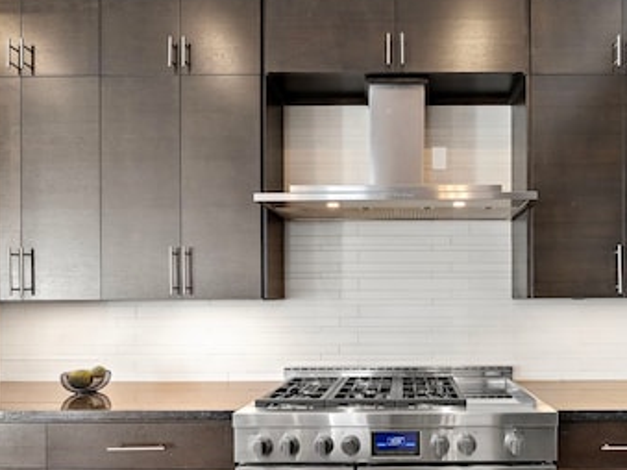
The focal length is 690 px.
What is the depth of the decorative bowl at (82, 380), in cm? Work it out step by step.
Opposite edges: (60, 382), (111, 375)
Real span: about 22.2 cm
Span in the image = sqrt((111 - 60)^2 + (382 - 375)^2) = 51 px
Distance from the camera = focal length * real span / span in the image = 690 * 22.2 / 51 = 300.4 cm
